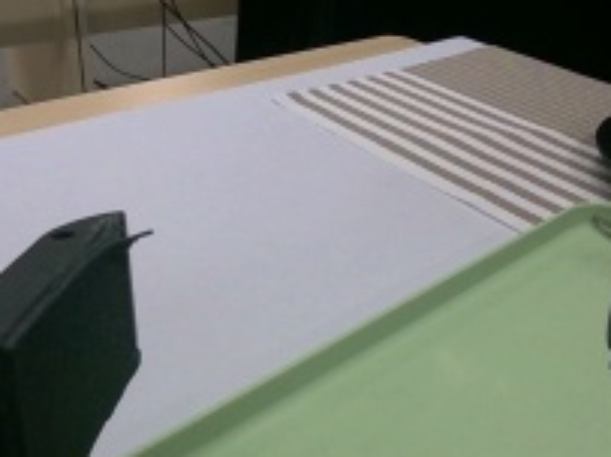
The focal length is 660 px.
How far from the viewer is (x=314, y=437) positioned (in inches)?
9.42

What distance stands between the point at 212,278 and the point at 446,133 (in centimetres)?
24.2

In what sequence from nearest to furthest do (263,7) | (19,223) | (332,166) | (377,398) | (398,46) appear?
1. (377,398)
2. (19,223)
3. (332,166)
4. (398,46)
5. (263,7)

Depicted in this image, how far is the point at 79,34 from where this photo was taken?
1413 millimetres

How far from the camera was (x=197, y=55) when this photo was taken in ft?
5.32

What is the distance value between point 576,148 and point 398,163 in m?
0.15

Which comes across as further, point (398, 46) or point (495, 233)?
point (398, 46)

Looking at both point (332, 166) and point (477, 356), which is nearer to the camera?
point (477, 356)

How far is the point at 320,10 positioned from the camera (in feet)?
3.91

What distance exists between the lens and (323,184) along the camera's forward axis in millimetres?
406

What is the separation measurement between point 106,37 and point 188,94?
1056 millimetres

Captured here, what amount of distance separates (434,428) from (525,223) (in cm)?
17.6

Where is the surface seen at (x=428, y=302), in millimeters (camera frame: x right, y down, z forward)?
(57, 34, 300)

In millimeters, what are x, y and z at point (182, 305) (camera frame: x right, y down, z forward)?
(-56, 35, 301)

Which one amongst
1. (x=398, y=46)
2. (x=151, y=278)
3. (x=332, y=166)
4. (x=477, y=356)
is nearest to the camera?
(x=477, y=356)

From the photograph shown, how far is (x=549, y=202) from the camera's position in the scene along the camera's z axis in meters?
0.40

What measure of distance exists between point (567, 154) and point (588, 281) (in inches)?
6.43

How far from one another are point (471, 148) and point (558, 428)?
0.837 ft

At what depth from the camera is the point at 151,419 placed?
246mm

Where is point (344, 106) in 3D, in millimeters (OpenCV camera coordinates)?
(31, -97, 515)

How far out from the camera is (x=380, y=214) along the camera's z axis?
1.248 ft

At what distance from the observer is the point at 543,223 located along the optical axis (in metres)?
0.35

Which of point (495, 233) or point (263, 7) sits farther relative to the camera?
point (263, 7)
